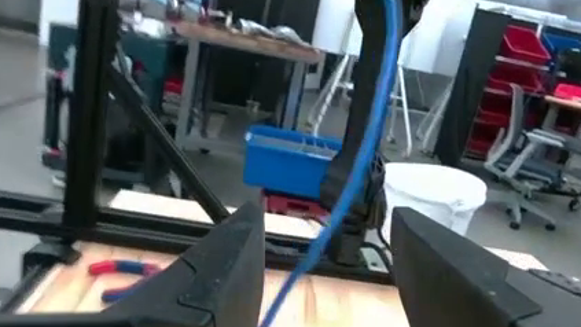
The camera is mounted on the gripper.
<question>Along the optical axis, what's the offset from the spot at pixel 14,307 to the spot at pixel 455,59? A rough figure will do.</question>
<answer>Approx. 4.4 m</answer>
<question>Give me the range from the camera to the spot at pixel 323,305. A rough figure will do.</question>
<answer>Approx. 0.6 m</answer>
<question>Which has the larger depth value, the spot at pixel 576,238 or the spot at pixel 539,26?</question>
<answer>The spot at pixel 539,26</answer>
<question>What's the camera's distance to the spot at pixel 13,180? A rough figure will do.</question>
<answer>Approx. 2.3 m</answer>
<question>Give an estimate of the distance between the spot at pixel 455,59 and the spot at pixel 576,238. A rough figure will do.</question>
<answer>Approx. 2.3 m</answer>
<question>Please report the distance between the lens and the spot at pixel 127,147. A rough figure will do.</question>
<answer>Approx. 2.5 m</answer>
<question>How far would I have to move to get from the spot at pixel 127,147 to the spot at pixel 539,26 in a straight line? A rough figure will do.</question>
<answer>Approx. 4.1 m</answer>
